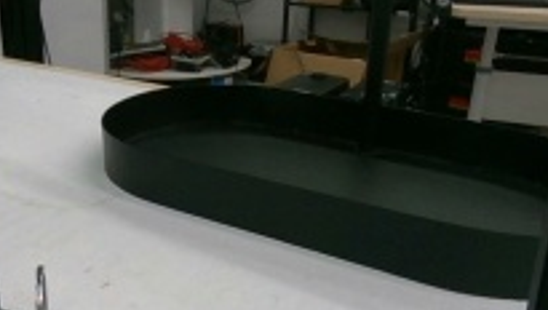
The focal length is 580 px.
the spot at (84, 49) distance to camera: 257.6 centimeters
the spot at (292, 73) distance from lens: 277.8 centimeters
depth to the spot at (175, 225): 28.1 centimeters
measured distance the spot at (132, 292) to the spot at (84, 49): 254.3 centimeters
closer to camera (the spot at (375, 9) vs the spot at (86, 65)): the spot at (375, 9)
farthest of the spot at (132, 292) and the spot at (36, 92): the spot at (36, 92)
